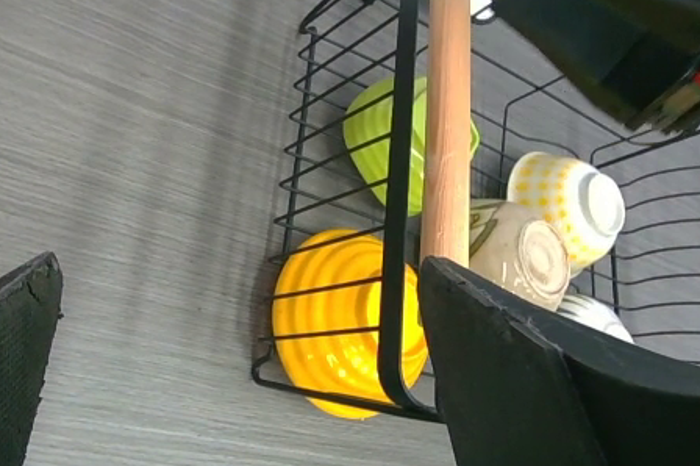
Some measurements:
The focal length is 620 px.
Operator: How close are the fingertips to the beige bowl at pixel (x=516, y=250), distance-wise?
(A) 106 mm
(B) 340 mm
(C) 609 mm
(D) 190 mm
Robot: (B) 340 mm
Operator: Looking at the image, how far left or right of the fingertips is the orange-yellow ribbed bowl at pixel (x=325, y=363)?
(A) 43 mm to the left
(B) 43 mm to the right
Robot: (B) 43 mm to the right
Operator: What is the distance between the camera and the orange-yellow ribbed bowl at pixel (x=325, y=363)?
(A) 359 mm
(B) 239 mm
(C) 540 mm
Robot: (A) 359 mm
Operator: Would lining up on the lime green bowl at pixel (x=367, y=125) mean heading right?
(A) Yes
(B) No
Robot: (A) Yes
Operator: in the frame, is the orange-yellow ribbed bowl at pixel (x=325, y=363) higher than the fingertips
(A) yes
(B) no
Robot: (B) no
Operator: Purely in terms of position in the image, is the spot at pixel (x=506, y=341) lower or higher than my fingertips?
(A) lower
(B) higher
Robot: (A) lower
